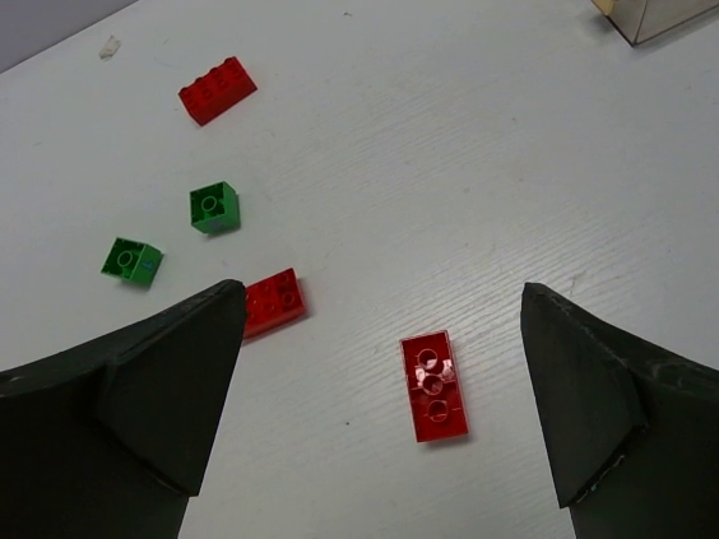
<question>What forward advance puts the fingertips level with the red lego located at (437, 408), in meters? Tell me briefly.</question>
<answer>It's 0.03 m.</answer>
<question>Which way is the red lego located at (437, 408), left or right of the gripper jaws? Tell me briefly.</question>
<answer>Should be right.</answer>
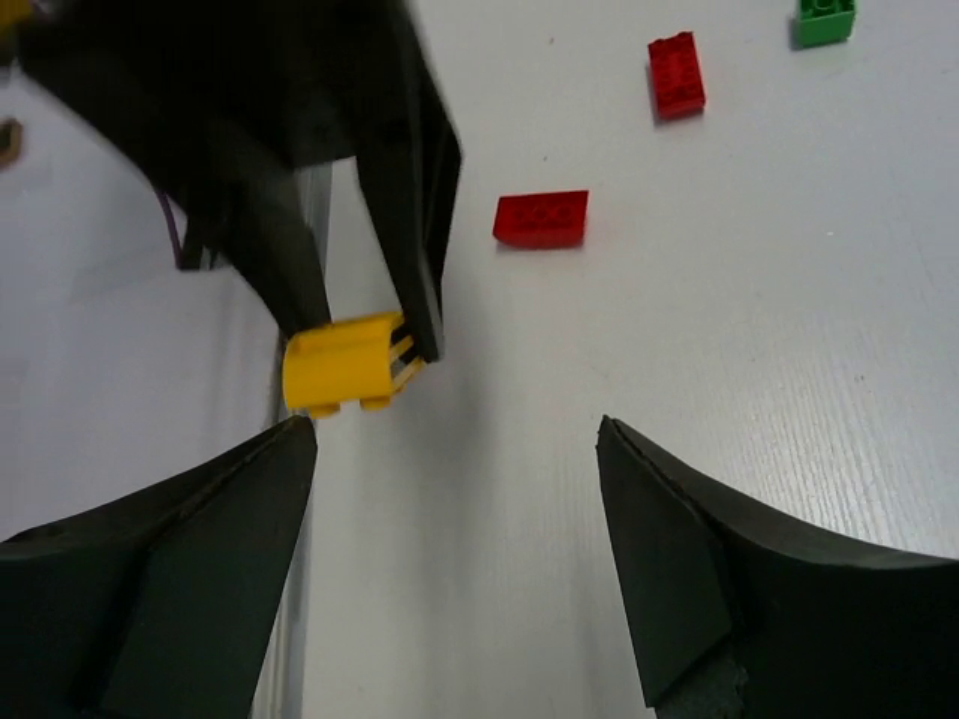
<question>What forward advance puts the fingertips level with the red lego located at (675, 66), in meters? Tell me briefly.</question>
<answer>It's 0.33 m.</answer>
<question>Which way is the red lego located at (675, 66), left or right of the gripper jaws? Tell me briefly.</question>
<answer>Should be right.</answer>
